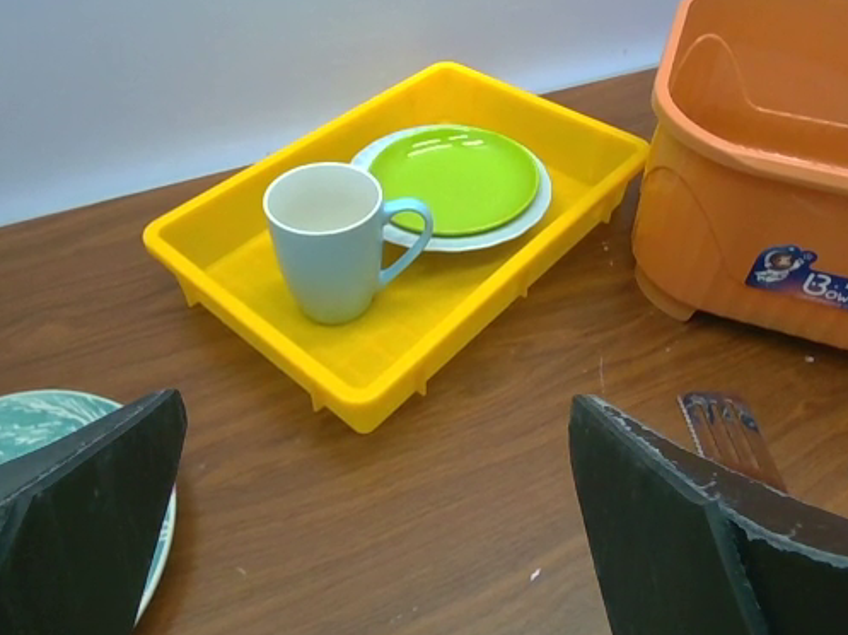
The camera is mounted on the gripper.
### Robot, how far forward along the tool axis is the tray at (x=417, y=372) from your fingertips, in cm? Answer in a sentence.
Along where the gripper points, the separation between its tips and the tray at (x=417, y=372) is 17.9cm.

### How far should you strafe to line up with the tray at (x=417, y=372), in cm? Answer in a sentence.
The sideways correction needed to align the end effector with the tray at (x=417, y=372) is 1.4cm to the right.

